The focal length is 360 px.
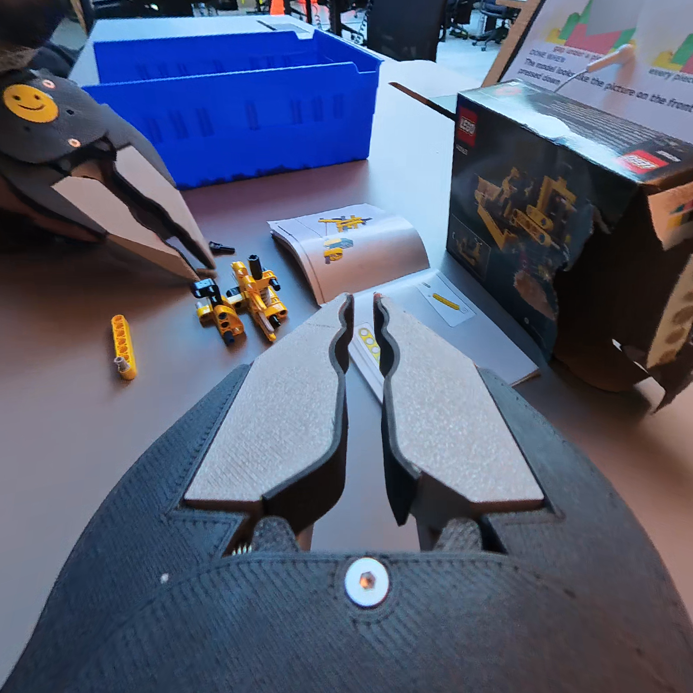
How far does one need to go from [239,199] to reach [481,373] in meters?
0.363

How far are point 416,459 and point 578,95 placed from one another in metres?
0.305

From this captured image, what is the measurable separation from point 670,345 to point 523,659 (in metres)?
0.181

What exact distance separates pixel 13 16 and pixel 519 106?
25.8 cm

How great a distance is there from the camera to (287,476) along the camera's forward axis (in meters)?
0.069

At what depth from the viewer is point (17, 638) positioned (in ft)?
0.500

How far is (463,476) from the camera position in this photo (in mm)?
68

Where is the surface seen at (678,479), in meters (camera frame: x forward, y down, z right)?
(0.179, 0.067, 0.169)

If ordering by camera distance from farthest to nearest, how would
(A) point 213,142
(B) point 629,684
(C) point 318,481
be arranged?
(A) point 213,142 → (C) point 318,481 → (B) point 629,684

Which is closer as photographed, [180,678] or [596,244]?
[180,678]

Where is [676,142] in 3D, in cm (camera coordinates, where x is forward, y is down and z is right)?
(14.9, -9.0, 14.5)

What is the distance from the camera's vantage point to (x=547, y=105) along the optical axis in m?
0.193

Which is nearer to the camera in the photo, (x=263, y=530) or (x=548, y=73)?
(x=263, y=530)

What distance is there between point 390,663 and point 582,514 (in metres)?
0.040

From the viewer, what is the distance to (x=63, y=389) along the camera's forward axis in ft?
0.753

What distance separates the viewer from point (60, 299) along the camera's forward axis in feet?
0.936

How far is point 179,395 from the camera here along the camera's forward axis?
0.224m

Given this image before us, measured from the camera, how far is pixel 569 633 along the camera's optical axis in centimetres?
4.5

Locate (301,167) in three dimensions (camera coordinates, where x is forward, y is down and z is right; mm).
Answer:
(424, -211, -51)

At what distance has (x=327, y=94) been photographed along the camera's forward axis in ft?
1.216

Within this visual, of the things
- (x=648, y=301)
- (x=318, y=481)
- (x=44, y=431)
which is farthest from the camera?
(x=44, y=431)

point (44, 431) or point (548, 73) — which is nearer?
point (44, 431)

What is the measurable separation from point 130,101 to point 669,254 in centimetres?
40.8
